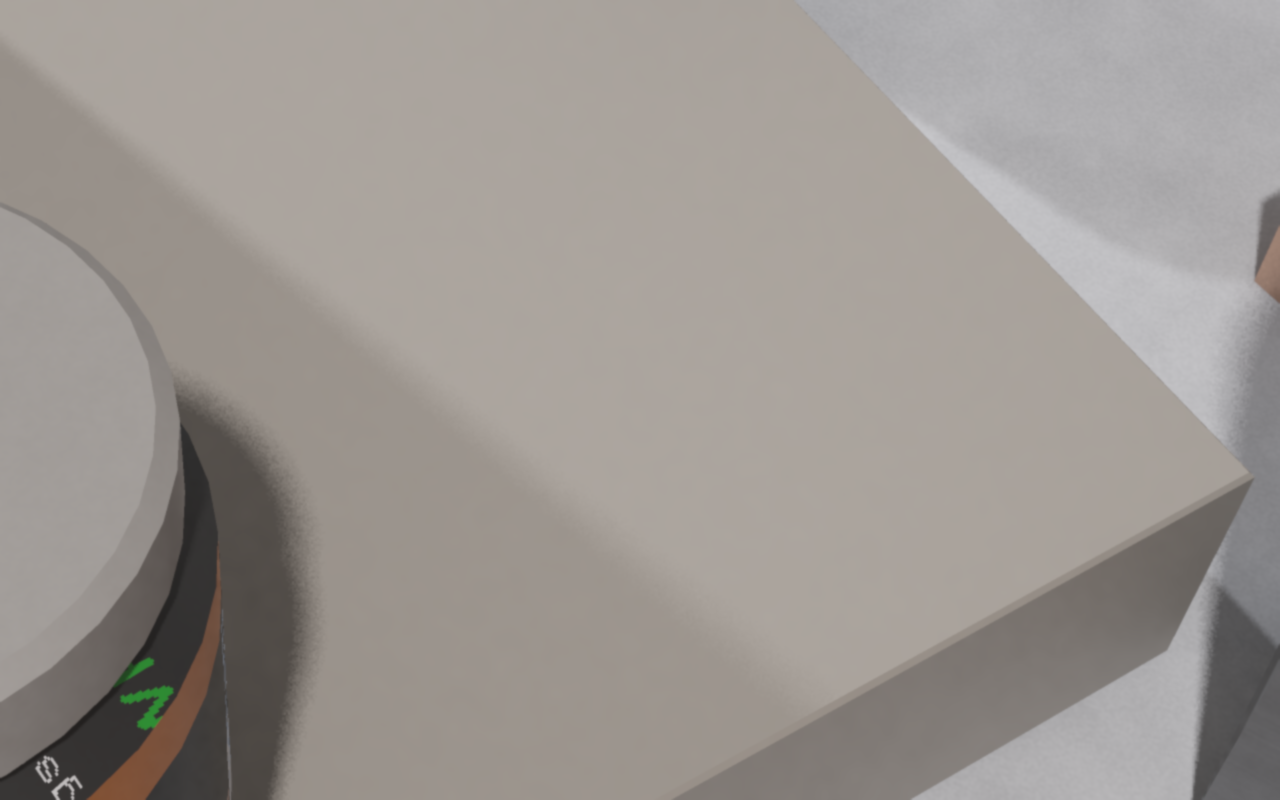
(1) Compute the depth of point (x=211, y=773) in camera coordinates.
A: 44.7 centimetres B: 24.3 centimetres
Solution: B
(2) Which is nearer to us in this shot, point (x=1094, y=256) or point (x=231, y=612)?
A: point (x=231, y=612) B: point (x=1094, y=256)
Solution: A
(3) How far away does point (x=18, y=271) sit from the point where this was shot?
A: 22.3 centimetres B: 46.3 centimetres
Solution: A
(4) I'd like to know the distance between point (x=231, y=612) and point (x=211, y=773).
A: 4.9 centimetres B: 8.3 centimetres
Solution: B
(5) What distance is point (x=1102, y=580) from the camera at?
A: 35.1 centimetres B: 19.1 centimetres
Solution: A
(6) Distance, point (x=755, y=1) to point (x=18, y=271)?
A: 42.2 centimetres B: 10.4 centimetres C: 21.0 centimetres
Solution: C
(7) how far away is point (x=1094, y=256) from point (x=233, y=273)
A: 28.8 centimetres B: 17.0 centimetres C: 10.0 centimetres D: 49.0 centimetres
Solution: B
